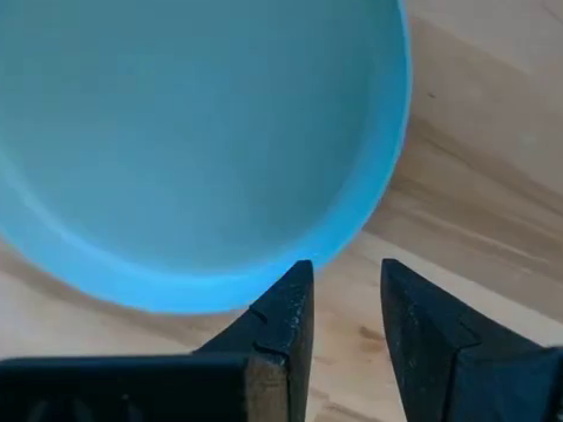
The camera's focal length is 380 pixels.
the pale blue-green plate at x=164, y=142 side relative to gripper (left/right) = Left.
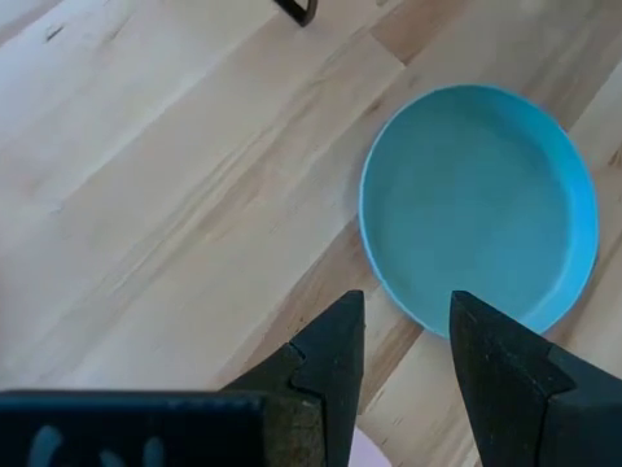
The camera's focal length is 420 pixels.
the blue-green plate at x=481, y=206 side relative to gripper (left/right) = Right.
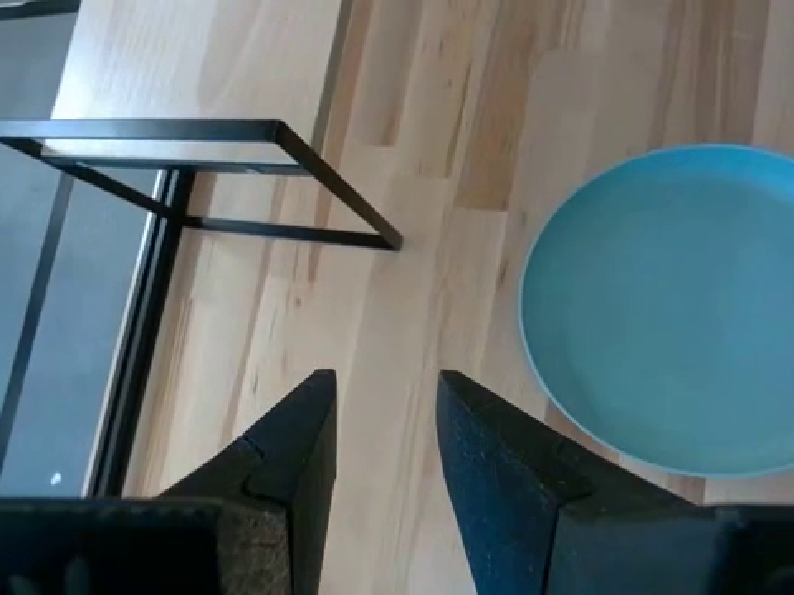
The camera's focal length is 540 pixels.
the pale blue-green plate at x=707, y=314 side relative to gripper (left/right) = Right.
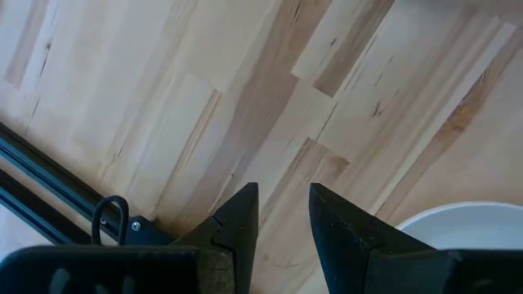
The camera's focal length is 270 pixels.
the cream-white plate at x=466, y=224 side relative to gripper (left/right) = Right.
